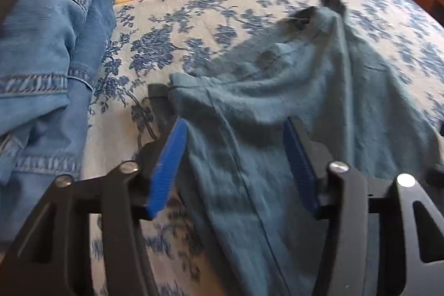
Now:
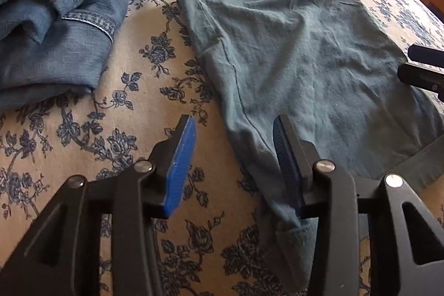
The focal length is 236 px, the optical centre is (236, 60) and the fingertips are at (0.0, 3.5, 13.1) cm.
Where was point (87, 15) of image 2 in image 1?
[38, 158]
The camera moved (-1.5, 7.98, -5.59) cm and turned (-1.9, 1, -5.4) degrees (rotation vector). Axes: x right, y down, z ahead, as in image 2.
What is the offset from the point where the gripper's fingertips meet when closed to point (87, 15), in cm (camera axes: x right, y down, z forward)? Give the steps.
In image 1: (38, 158)
Lens distortion: too large to triangulate
Depth by eye ≈ 15.1 cm
Right of the camera ≈ -11.3 cm
Down from the camera ≈ -3.4 cm
Offset = (right, down, depth) - fingertips = (-11.3, -3.4, 15.1) - (0.0, 3.5, 13.1) = (-11.3, -6.9, 2.0) cm
Between the fingers? no
